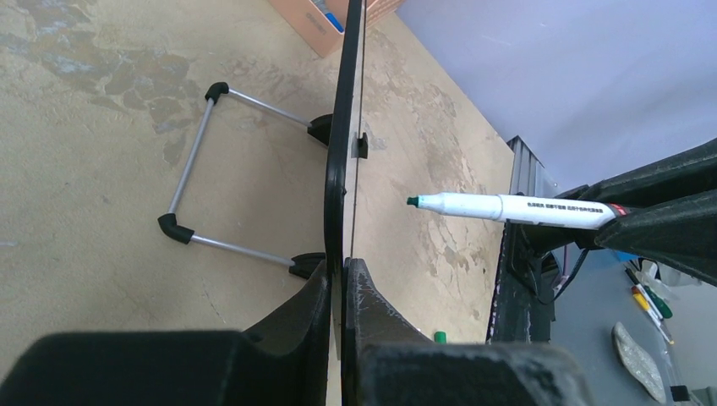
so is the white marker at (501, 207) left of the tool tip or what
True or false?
false
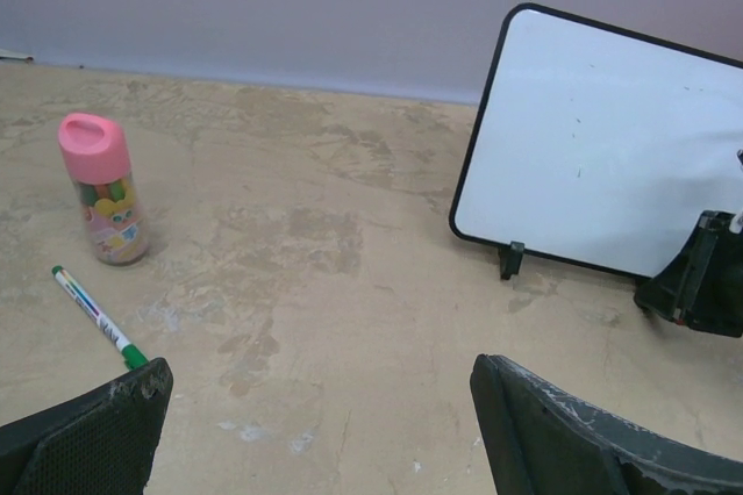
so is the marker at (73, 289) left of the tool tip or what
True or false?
true
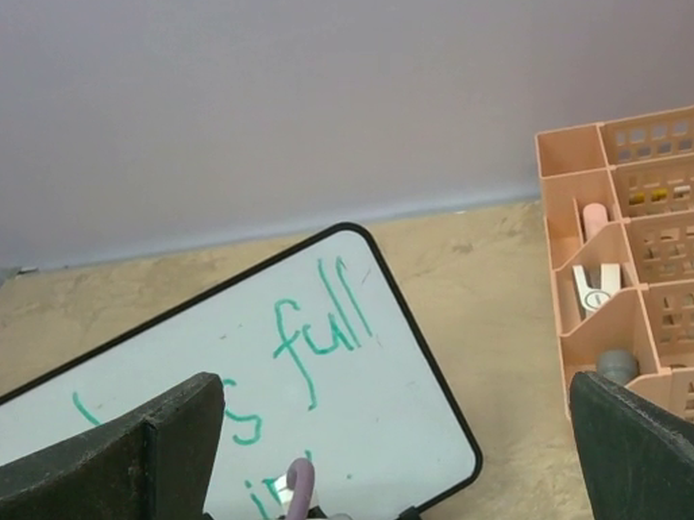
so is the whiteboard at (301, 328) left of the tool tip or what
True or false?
true
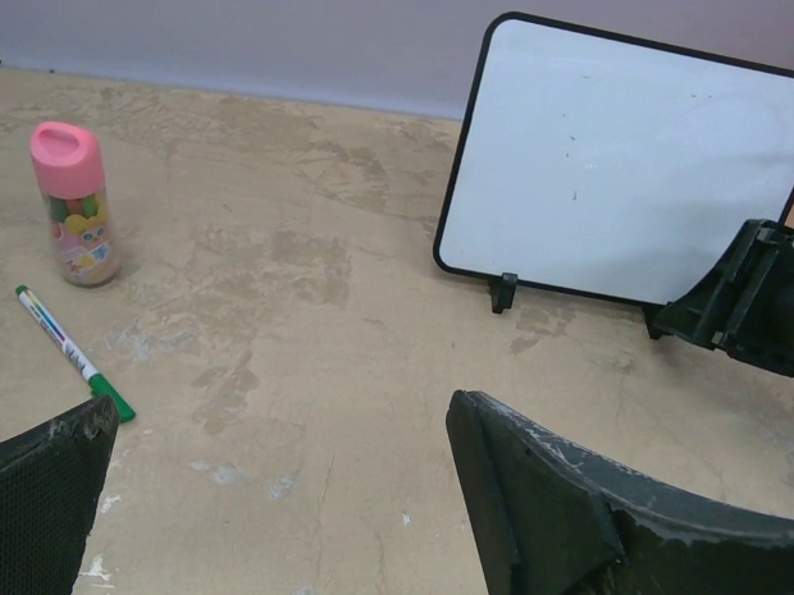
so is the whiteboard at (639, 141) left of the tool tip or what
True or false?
false
